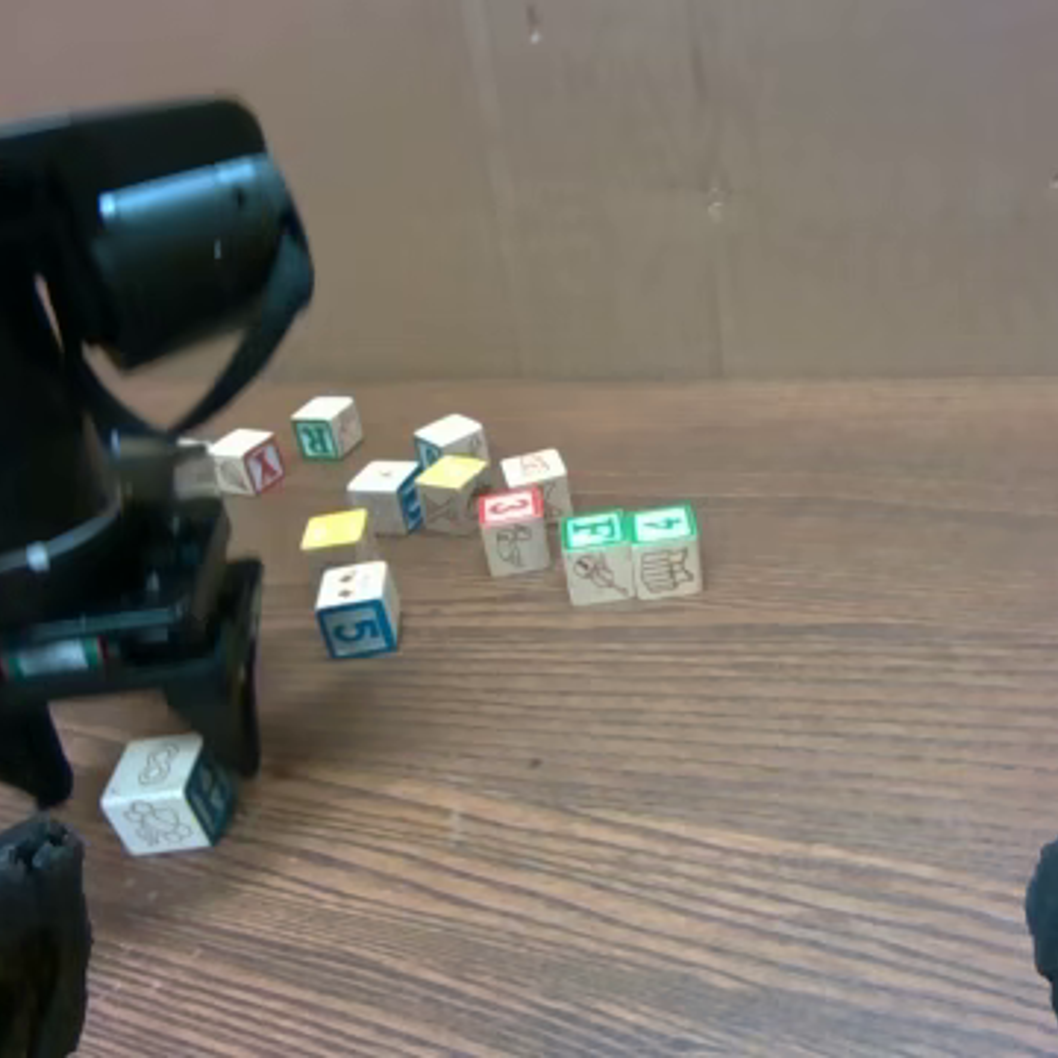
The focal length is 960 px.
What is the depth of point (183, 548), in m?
0.304
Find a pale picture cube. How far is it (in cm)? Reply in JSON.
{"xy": [168, 794], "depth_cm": 32.6}
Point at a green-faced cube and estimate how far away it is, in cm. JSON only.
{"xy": [601, 583], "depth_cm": 43.1}
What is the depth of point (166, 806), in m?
0.328
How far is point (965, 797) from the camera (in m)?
0.312
